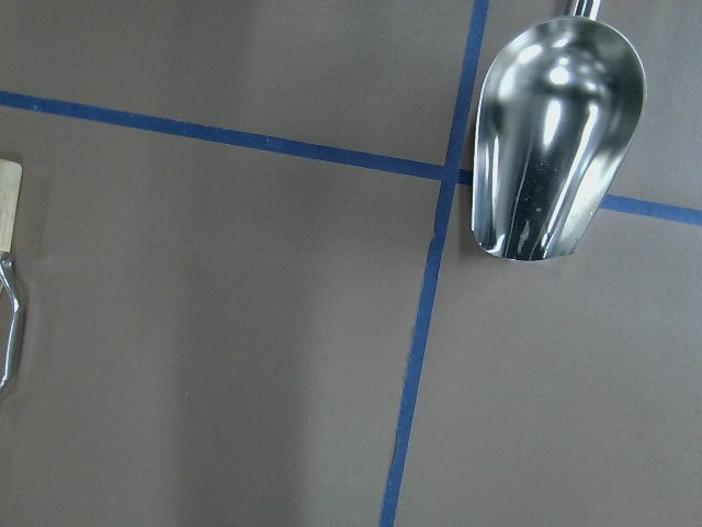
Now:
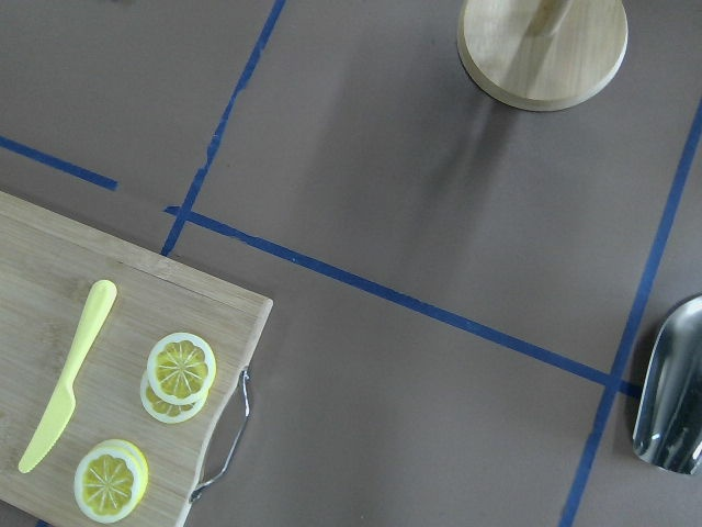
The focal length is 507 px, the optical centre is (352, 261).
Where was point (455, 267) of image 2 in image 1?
[239, 74]
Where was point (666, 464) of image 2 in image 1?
[517, 254]
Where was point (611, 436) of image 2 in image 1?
[455, 237]
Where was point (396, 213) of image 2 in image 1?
[152, 19]
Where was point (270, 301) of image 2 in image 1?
[16, 165]
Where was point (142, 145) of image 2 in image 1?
out of view
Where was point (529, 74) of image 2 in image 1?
out of view
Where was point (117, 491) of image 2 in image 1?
out of view
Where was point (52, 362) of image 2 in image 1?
out of view
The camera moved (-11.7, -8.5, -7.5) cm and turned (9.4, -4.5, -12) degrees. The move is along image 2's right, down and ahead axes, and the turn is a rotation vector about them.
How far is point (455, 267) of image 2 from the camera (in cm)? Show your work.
In image 1: (239, 74)
Lens distortion: small
Without the rotation = (239, 74) rotated by (-9.4, 4.5, 12) degrees = (315, 151)
Disparity in x = 315 - 455 = -140 px
Pixels from centre = 315 - 352 = -37 px
Depth = (focal length * move right - pixels from centre * move ahead) / disparity = (507 * (-11.7) - (-37) * (-7.5)) / (-140) = (-5931.9 - 277.5) / (-140) = -6209.4 / (-140) = 44.4 cm
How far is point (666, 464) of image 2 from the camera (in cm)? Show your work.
In image 1: (517, 254)
Lens distortion: small
Without the rotation = (517, 254) rotated by (-9.4, 4.5, 12) degrees = (554, 379)
Disparity in x = 554 - 666 = -112 px
Pixels from centre = 554 - 352 = 202 px
Depth = (focal length * move right - pixels from centre * move ahead) / disparity = (507 * (-11.7) - 202 * (-7.5)) / (-112) = (-5931.9 - (-1515)) / (-112) = -4416.9 / (-112) = 39.4 cm
